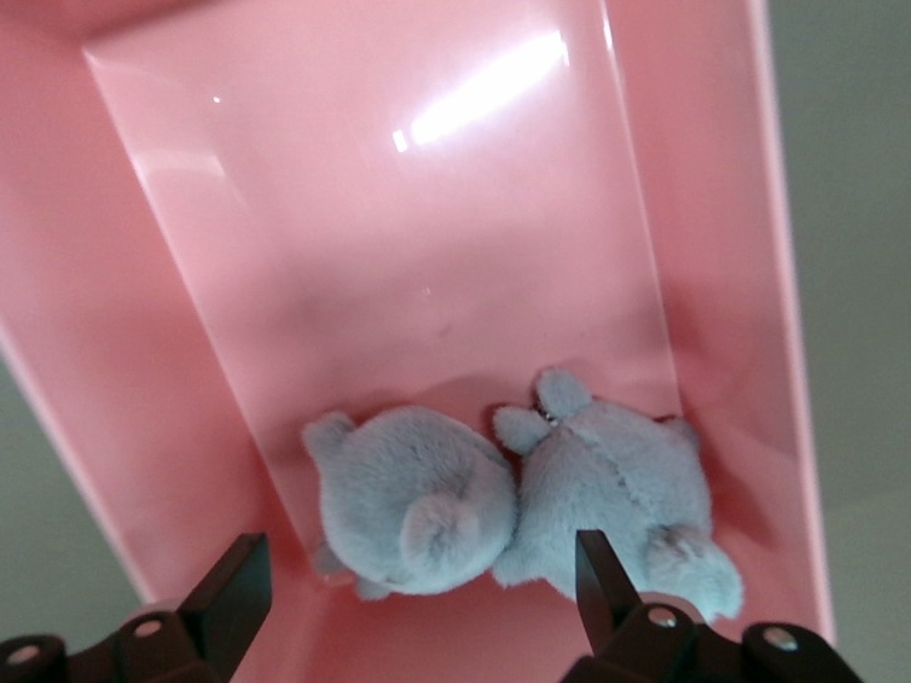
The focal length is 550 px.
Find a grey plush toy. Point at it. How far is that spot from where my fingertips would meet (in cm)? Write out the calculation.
Where the fingertips would meet: pixel (422, 544), depth ≈ 16.4 cm
Grey plush toy: pixel (416, 487), depth ≈ 23.0 cm
Forward = object depth - fingertip depth = 23.0 - 16.4 = 6.6 cm
Right of the fingertips ≈ -0.7 cm
Down from the fingertips ≈ 0.0 cm
Total distance = √(forward² + right² + down²) = √(6.6² + (-0.7)² + 0.0²) = 6.6 cm
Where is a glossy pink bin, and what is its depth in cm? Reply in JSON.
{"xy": [282, 212], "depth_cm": 25.4}
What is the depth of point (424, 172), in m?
0.25
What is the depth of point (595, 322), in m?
0.27
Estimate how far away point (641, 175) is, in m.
0.24
